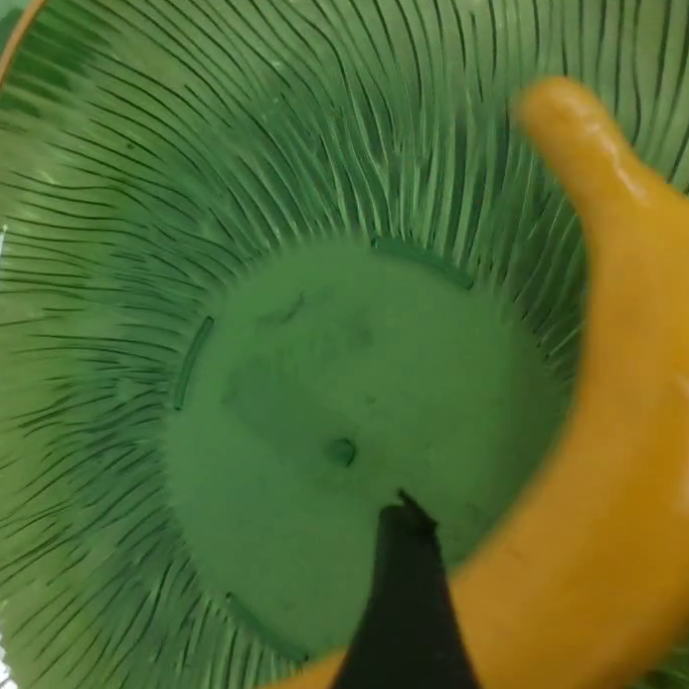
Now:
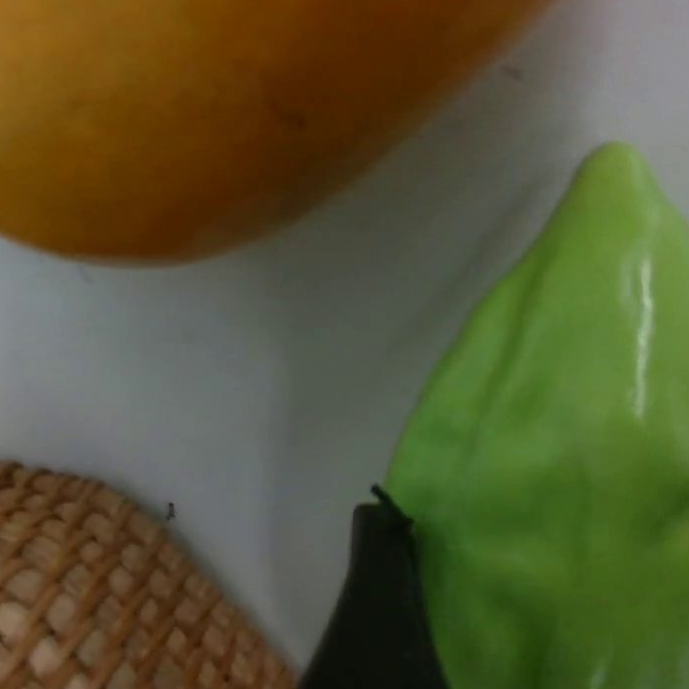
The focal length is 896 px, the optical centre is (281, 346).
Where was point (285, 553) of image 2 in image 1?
out of view
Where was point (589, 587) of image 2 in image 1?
out of view
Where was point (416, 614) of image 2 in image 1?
on the gripper
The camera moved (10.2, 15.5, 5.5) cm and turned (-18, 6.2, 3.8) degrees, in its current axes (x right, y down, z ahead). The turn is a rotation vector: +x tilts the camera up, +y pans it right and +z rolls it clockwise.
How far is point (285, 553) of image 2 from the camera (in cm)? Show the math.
In image 1: out of view, so can't triangulate
Estimated depth ~ 16.5 cm
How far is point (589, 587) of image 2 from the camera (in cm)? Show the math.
In image 1: out of view, so can't triangulate
Estimated depth ~ 11.1 cm
